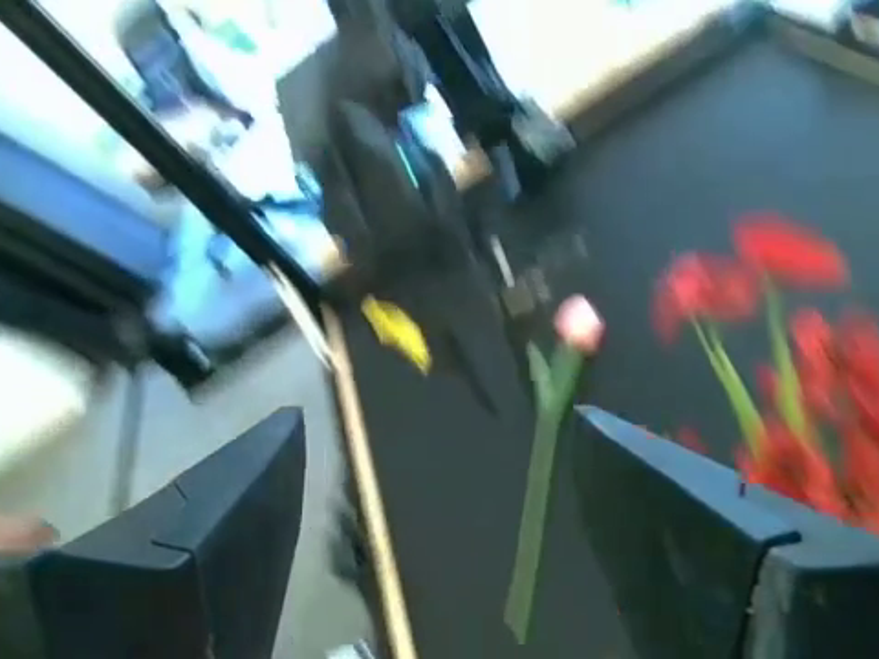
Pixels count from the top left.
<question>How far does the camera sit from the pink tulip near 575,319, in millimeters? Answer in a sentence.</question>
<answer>Looking through the camera, the pink tulip near 575,319 is about 660 mm away.</answer>
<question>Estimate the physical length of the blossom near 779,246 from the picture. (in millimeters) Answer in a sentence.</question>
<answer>End to end, the blossom near 779,246 spans about 121 mm.</answer>
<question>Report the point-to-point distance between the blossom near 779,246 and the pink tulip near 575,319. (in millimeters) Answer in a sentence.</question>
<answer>Going straight from the blossom near 779,246 to the pink tulip near 575,319 covers 207 mm.</answer>
